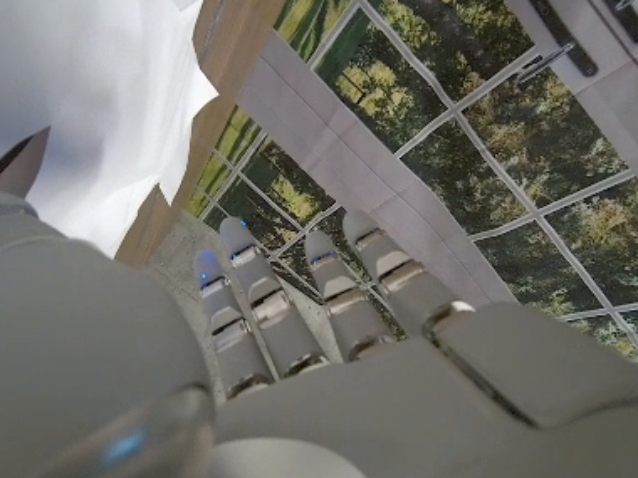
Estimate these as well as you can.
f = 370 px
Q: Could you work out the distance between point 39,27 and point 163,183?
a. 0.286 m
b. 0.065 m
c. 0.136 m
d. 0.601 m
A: a
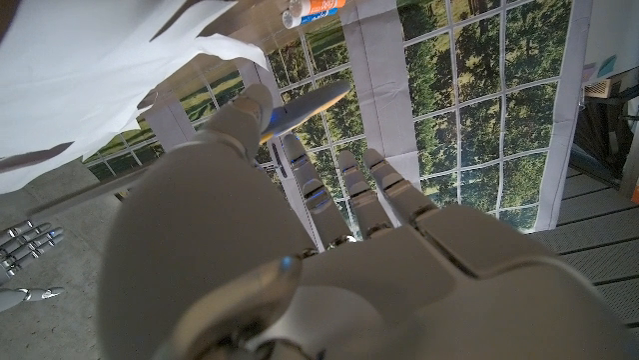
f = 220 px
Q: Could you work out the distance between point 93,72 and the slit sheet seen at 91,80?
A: 0.019 m
